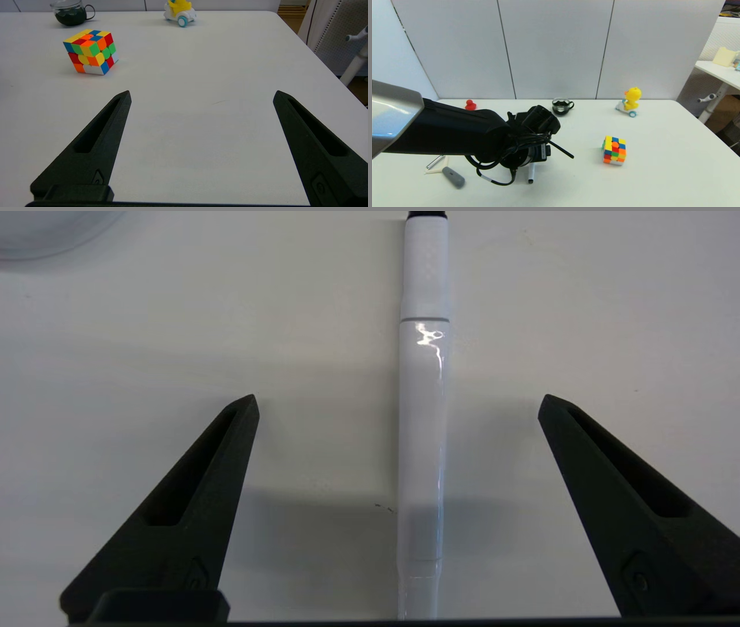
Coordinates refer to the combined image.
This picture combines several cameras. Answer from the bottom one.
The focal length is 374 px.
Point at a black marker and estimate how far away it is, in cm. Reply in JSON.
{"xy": [421, 442], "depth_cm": 12.7}
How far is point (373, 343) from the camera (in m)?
0.135
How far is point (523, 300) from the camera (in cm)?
13.6
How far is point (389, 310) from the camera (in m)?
0.134
